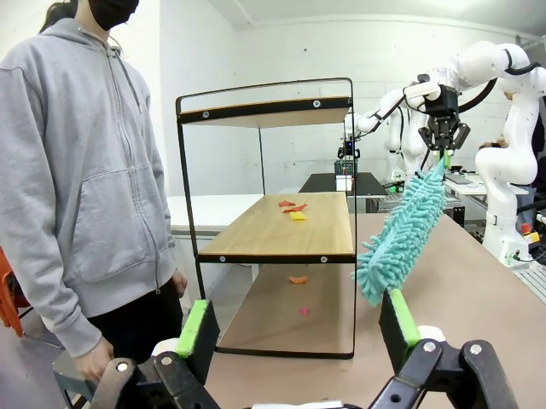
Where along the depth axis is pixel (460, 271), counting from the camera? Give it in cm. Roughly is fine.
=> Somewhere near 59 centimetres.
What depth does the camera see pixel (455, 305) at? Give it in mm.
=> Approximately 467 millimetres.
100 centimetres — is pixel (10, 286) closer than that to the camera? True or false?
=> False
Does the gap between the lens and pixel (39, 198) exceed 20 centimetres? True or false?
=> True
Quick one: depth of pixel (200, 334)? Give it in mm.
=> Approximately 117 millimetres.
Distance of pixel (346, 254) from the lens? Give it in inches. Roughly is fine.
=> Looks like 14 inches.
